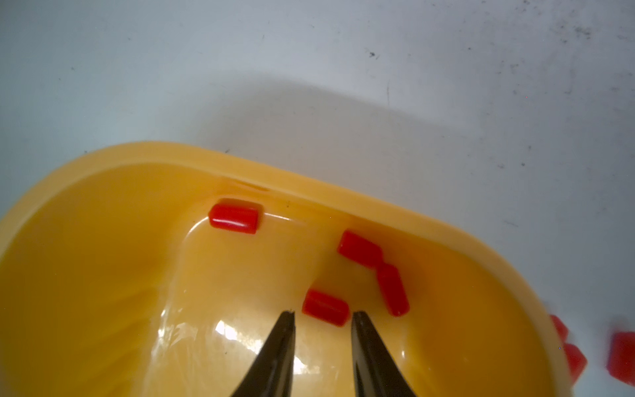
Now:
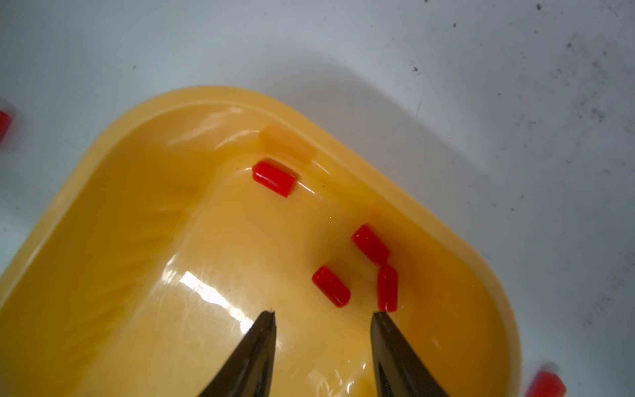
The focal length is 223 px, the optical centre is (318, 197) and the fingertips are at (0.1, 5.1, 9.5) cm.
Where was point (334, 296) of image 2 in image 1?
[331, 317]
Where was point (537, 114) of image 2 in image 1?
[517, 55]
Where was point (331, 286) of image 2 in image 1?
[324, 308]
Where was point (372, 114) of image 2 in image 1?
[338, 117]
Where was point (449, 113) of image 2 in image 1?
[422, 87]
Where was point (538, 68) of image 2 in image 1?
[502, 8]
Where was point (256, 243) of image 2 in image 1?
[237, 291]
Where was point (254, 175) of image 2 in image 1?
[213, 222]
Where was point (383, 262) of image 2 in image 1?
[378, 262]
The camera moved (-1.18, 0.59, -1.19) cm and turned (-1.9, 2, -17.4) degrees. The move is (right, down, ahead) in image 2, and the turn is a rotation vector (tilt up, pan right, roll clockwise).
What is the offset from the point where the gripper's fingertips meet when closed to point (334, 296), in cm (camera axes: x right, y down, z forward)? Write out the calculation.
Same point in image 1: (331, 317)
Lens distortion: small, but non-square pixels can throw off triangulation
Depth ≈ 12.9 cm
Right of the camera ≈ 0.9 cm
Down from the camera ≈ 5.4 cm
From the fingertips = (right, down, depth) − fingertips = (0.9, 5.4, 12.9) − (0.1, 5.1, 9.5) = (0.8, 0.3, 3.4) cm
Between the fingers? no
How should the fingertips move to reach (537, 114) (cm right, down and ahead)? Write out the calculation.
Same point in image 1: (517, 55)
Lens distortion: small
With the camera's turn undone = (517, 55) rotated by (1.9, -2, 17.4) degrees = (540, 114)
Disparity in x = 540 − 537 = 3 px, too small to triangulate
Depth ≈ 14.3 cm
Right of the camera ≈ 14.1 cm
Down from the camera ≈ -5.0 cm
From the fingertips = (right, down, depth) − fingertips = (14.1, -5.0, 14.3) − (0.1, 5.1, 9.5) = (14.0, -10.1, 4.8) cm
Between the fingers? no
